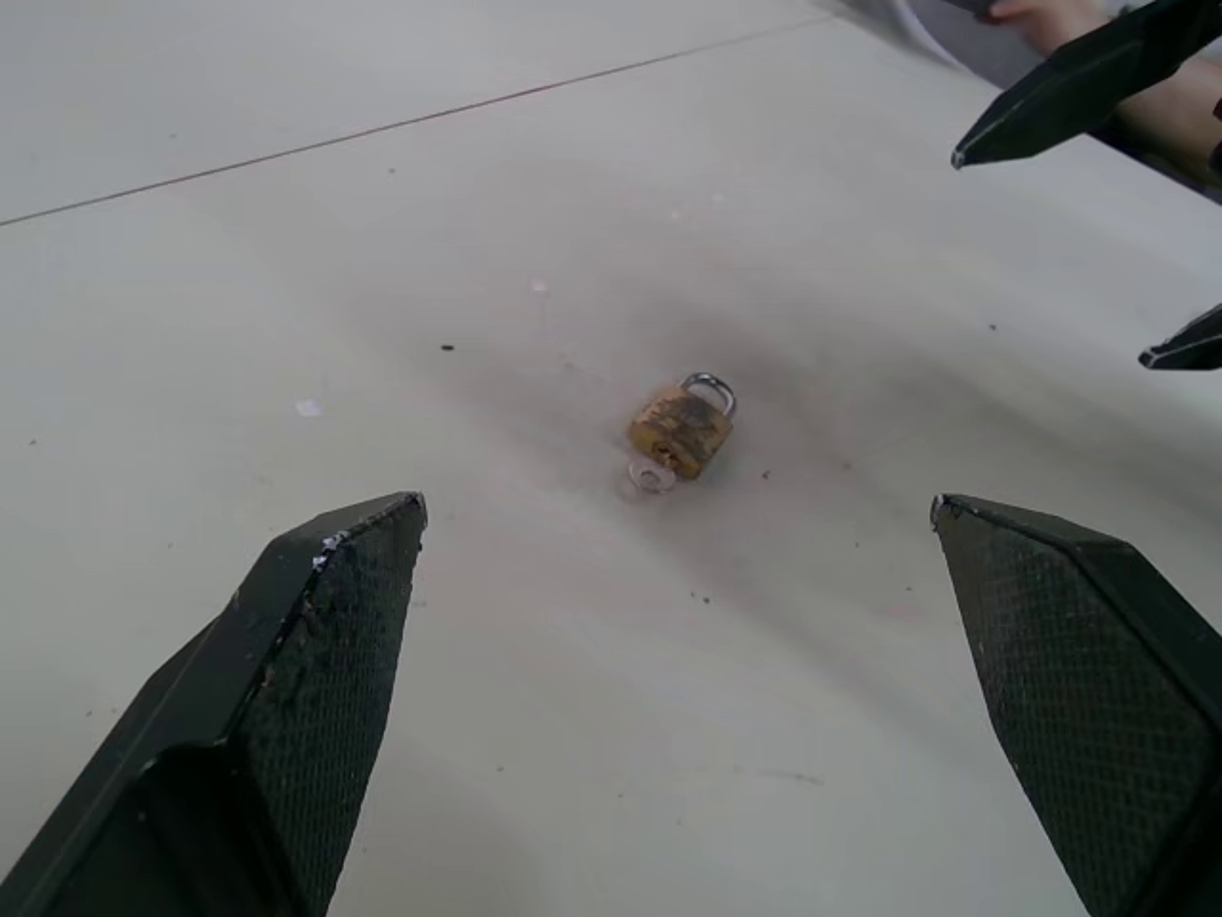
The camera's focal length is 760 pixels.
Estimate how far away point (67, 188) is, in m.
0.217
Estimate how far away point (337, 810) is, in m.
0.071
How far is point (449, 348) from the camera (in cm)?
21.5
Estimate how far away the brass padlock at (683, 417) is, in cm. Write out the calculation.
Actual span ≈ 2.2 cm
Endpoints: (656, 398), (721, 445)
Apparent span = √((721 - 656)² + (445 - 398)²) = 80 px
Depth = focal length × actual span / apparent span = 760 × 2.2 / 80 = 20.9 cm
